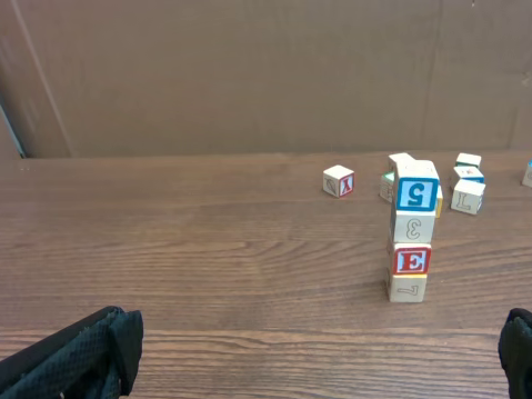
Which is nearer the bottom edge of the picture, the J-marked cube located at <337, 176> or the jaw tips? The jaw tips.
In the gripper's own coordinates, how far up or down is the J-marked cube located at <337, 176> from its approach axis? Down 10.7 cm.
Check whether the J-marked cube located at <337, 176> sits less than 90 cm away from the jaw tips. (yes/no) Yes.
